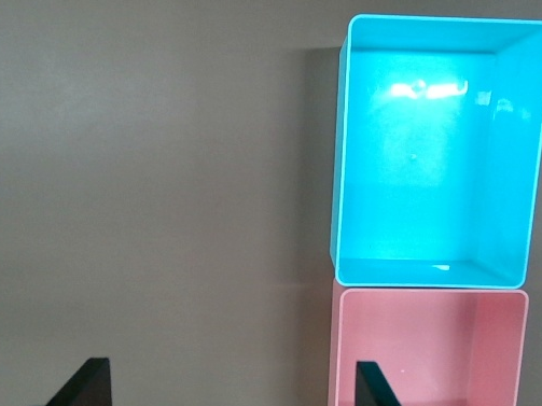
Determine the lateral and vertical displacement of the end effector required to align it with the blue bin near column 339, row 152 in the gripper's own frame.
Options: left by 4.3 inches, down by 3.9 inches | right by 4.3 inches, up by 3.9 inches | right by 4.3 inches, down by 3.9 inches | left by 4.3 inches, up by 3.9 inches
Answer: right by 4.3 inches, up by 3.9 inches
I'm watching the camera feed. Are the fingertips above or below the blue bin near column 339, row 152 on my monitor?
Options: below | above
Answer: below
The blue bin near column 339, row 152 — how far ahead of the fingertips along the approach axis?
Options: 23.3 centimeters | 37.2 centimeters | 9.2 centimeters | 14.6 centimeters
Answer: 37.2 centimeters
